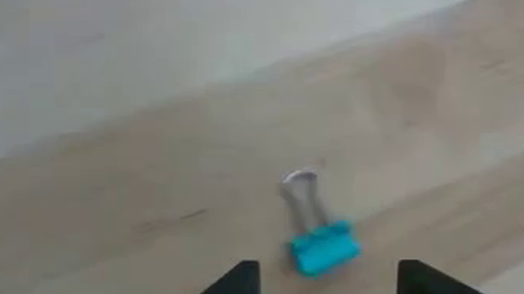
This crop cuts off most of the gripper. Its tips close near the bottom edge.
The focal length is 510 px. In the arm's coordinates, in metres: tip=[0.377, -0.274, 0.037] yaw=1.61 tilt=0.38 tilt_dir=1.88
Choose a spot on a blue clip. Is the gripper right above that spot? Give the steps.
Blue clip: pixel (324, 243)
Where the gripper would land: (303, 258)
Offset right in the picture ≈ 0.005 m
Offset up in the picture ≈ 0.003 m
Picture right, in the arm's axes = (cos(yaw), sin(yaw)) = (cos(1.61), sin(1.61)) = (-0.039, 0.999)
Picture up, in the arm's axes = (-sin(yaw), cos(yaw)) = (-0.999, -0.039)
Move = offset right × picture right + offset up × picture up = 0.005 × (-0.039, 0.999) + 0.003 × (-0.999, -0.039) = (-0.003, 0.005) m
Target = tip + move = (0.377, -0.274) + (-0.003, 0.005) = (0.374, -0.269) m
Distance to move = √((-0.003)² + 0.005²) = 0.006 m
Lined up (within 0.02 m)? 0.006 < 0.02, so yes
